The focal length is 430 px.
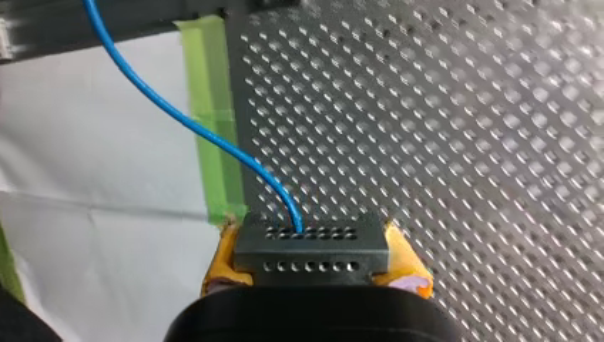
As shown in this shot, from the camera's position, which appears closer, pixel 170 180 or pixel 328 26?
pixel 328 26

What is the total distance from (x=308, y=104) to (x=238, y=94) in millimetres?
75

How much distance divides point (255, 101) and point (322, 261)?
0.333 m

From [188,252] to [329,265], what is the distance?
1.419ft

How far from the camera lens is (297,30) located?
0.387 meters

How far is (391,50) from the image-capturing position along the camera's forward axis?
361mm

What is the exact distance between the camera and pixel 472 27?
0.334 m

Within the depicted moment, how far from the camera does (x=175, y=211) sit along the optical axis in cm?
50.0

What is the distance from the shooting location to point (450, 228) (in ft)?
1.259

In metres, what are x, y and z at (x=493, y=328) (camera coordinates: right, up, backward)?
(0.174, -0.134, -0.396)

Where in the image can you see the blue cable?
(177, 116)

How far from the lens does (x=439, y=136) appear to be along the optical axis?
365mm

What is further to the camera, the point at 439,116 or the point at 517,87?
the point at 439,116

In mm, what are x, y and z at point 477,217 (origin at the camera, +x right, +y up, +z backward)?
(151, -30, -372)

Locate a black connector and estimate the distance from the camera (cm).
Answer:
(314, 257), 10.7 cm

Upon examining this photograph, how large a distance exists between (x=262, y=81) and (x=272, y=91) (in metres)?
0.014

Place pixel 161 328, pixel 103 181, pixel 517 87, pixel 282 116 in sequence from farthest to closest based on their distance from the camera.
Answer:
pixel 161 328 → pixel 103 181 → pixel 282 116 → pixel 517 87

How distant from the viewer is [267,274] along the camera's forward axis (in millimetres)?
110

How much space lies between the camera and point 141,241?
0.536 metres
